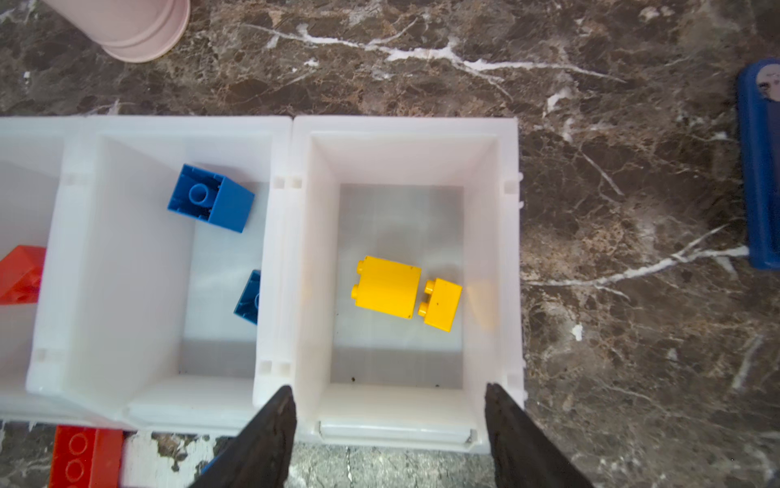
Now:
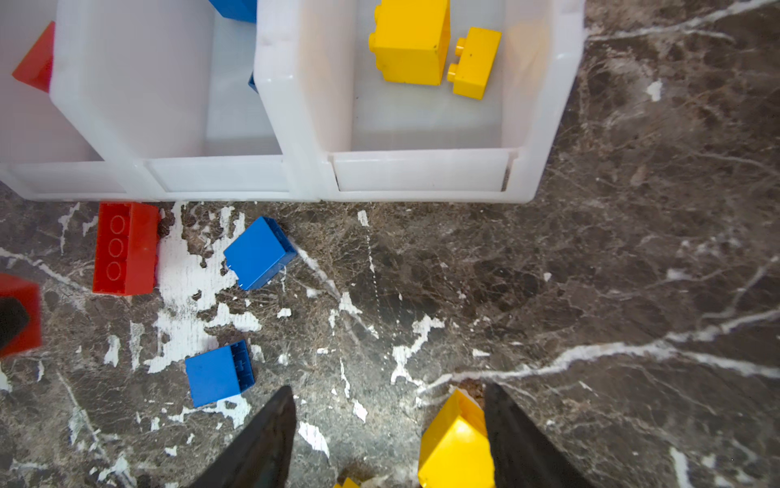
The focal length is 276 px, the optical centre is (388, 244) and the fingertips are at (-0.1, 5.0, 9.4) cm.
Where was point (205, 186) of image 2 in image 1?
[183, 421]
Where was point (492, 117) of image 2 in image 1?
[456, 346]
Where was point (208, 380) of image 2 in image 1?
out of view
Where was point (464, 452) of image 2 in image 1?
out of view
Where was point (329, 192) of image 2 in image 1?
[311, 438]
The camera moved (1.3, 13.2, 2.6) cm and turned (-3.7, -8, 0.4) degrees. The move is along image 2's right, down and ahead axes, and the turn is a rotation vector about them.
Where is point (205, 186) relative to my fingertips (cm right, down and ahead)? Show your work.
Match in image 1: (183, 421)
Lens distortion: small
With the camera's turn undone = (183, 421) rotated by (3.7, 8, -0.4) degrees = (244, 385)
Shift in y = 385 - 186 = 199 px
Pixels from centre = 385 - 244 = 141 px
Depth = (focal length * move down - pixels from centre * move ahead) / shift = (276 * 13.2 - 141 * 2.6) / 199 = (3643.2 - 366.6) / 199 = 3276.6 / 199 = 16.5 cm
Right of the camera ~ -11.0 cm
Down from the camera ~ -3.2 cm
Offset = (right, down, depth) - fingertips = (-11.0, -3.2, 16.5) - (-0.1, 5.0, 9.4) = (-10.9, -8.2, 7.1) cm
Is that point where the fingertips would close? no
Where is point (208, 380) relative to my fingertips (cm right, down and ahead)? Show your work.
Match in image 1: out of view, so can't triangulate
Depth by eye ~ 18.9 cm
Right of the camera ~ -12.4 cm
Down from the camera ~ 8.8 cm
Offset = (right, down, depth) - fingertips = (-12.4, 8.8, 18.9) - (-0.1, 5.0, 9.4) = (-12.3, 3.8, 9.5) cm
Is that point where the fingertips would close? no
